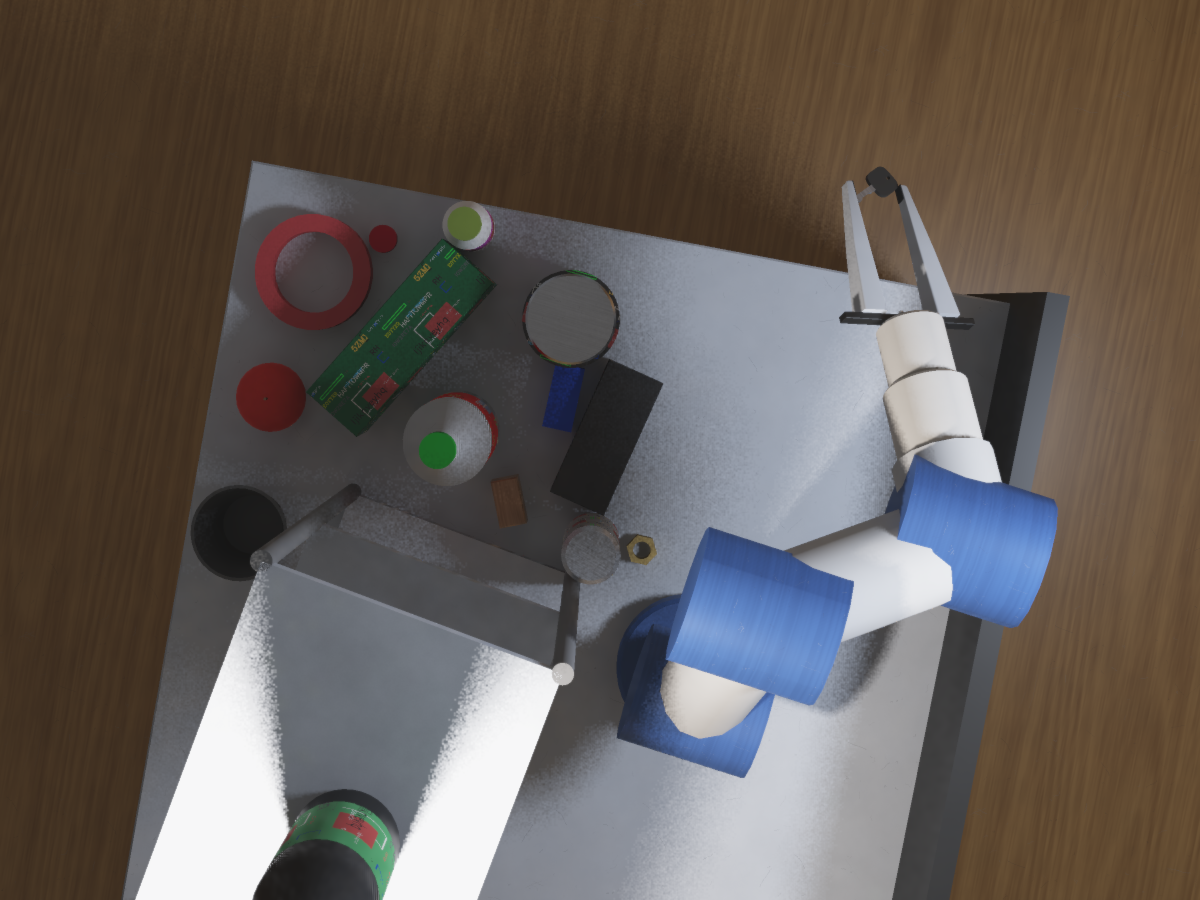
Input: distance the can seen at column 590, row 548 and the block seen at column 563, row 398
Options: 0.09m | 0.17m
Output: 0.17m
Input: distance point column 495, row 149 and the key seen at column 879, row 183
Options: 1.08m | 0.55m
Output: 1.08m
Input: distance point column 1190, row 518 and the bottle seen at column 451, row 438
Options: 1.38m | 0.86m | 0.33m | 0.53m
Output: 1.38m
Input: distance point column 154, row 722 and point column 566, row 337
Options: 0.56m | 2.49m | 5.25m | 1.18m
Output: 0.56m
